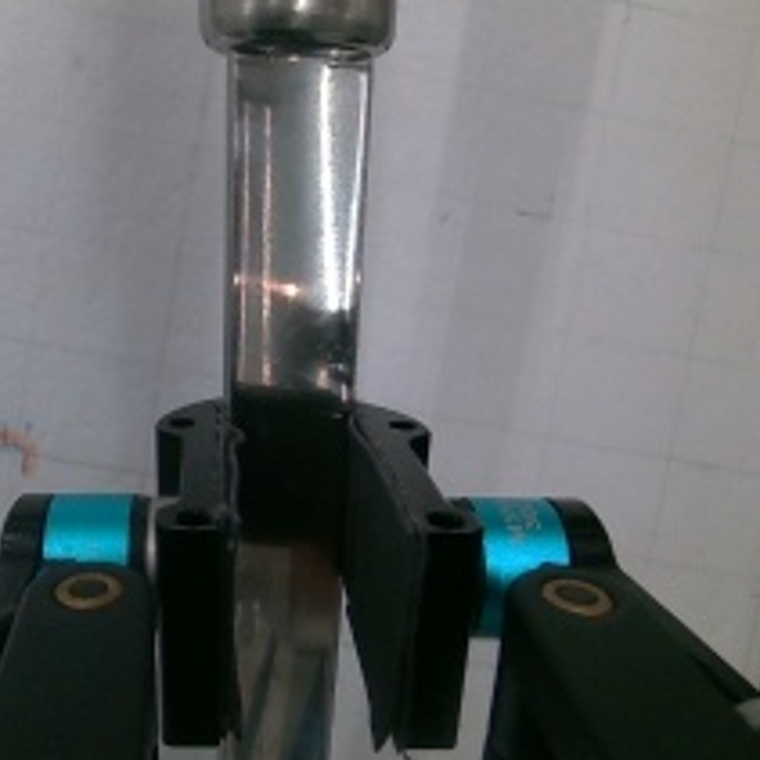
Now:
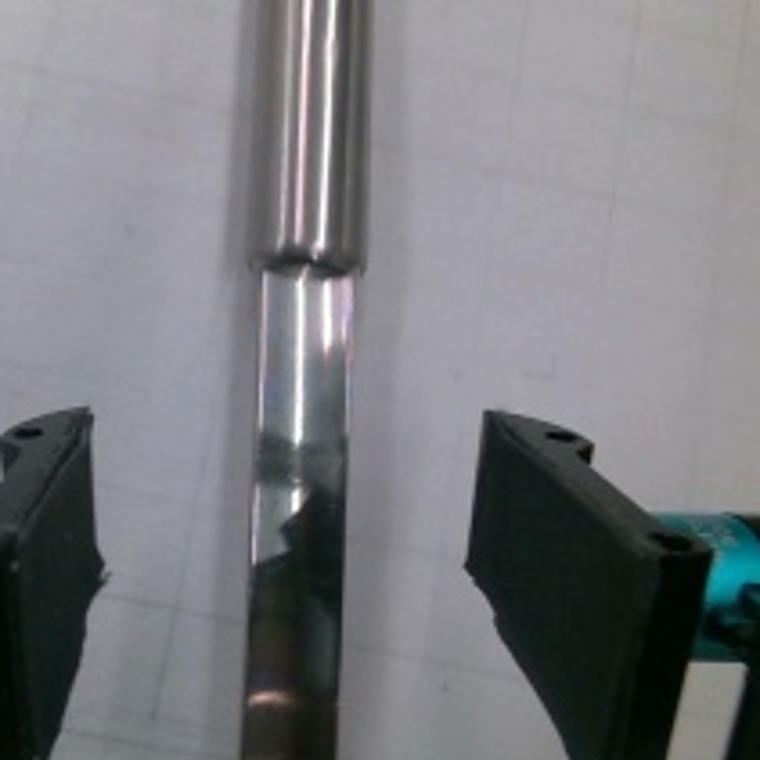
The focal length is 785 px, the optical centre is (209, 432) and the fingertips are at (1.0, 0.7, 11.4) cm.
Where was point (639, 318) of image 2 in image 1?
[650, 146]
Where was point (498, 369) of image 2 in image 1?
[490, 207]
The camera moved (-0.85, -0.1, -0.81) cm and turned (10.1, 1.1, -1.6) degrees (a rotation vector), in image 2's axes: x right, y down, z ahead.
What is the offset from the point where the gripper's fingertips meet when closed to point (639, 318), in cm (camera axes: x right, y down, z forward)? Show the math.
In image 1: (650, 146)
Lens distortion: small
Without the rotation = (650, 146) rotated by (-10.1, -1.1, 1.6) degrees = (617, 308)
Parallax in x = 617 - 639 = -22 px
Pixels from centre = 617 - 209 = 408 px
Depth = (focal length · move right - pixels from centre · move ahead) / parallax = (785 · (-0.85) - 408 · (-0.81)) / (-22) = (-667.25 - (-330.48)) / (-22) = -336.77 / (-22) = 15.3 cm
Right of the camera = (x - centre x) · depth / focal length = (639 - 209) · 15.3 / 785 = 8.4 cm
Down from the camera = (y - centre y) · depth / focal length = (318 - 432) · 15.3 / 785 = -2.2 cm
Offset = (right, down, depth) - fingertips = (8.4, -2.2, 15.3) - (1.0, 0.7, 11.4) = (7.4, -2.9, 3.9) cm
Would the fingertips close on that exact spot? no
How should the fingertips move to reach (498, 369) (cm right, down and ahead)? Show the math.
In image 1: (490, 207)
Lens distortion: small
Without the rotation = (490, 207) rotated by (-10.1, -1.1, 1.6) degrees = (468, 359)
Parallax in x = 468 - 498 = -30 px
Pixels from centre = 468 - 209 = 259 px
Depth = (focal length · move right - pixels from centre · move ahead) / parallax = (785 · (-0.85) - 259 · (-0.81)) / (-30) = (-667.25 - (-209.79)) / (-30) = -457.46 / (-30) = 15.2 cm
Right of the camera = (x - centre x) · depth / focal length = (498 - 209) · 15.2 / 785 = 5.6 cm
Down from the camera = (y - centre y) · depth / focal length = (369 - 432) · 15.2 / 785 = -1.2 cm
Offset = (right, down, depth) - fingertips = (5.6, -1.2, 15.2) - (1.0, 0.7, 11.4) = (4.6, -1.9, 3.8) cm
Would the fingertips close on that exact spot? no
